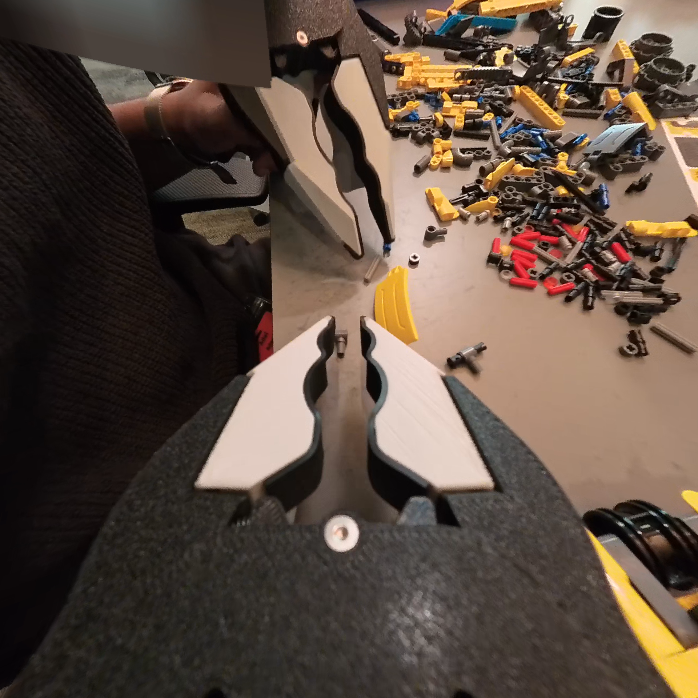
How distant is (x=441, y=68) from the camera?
1.014 ft

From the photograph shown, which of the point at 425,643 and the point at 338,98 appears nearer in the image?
the point at 425,643

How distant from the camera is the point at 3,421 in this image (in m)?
0.140

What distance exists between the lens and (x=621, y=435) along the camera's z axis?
0.151 m

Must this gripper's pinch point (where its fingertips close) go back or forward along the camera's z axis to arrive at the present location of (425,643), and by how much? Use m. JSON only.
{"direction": "back", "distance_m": 0.112}

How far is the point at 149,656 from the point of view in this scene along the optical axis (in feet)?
0.129

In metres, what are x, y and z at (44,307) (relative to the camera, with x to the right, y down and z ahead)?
(-0.166, -0.023, 0.160)

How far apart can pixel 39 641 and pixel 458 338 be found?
1.019 feet

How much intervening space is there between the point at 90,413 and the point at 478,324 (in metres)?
0.241

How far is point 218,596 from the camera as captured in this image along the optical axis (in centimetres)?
4.5

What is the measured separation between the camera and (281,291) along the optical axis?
0.203m

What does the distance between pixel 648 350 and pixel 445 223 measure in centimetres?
14.9

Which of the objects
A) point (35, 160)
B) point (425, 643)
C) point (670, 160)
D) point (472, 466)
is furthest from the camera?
point (670, 160)

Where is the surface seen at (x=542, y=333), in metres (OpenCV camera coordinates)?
(0.118, -0.009, 0.179)

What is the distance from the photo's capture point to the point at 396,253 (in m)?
0.213

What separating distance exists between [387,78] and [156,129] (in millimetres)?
250

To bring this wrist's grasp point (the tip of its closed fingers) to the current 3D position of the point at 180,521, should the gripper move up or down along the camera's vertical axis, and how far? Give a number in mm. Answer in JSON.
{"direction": "down", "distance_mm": 48}

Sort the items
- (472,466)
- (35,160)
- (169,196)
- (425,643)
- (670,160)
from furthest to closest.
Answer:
(169,196) > (670,160) > (35,160) > (472,466) > (425,643)

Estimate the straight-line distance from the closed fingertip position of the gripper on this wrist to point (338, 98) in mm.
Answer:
131

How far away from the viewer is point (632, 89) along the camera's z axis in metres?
0.287

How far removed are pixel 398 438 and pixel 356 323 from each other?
0.397ft

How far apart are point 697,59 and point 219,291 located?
549 millimetres

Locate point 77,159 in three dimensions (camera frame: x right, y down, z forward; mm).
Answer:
(-168, -117, 181)

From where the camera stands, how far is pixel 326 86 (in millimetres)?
184

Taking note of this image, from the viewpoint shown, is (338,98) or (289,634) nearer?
(289,634)

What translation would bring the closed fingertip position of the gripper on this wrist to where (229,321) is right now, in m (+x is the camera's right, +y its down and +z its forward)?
(-0.106, -0.010, 0.107)

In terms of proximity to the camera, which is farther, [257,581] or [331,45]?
[331,45]
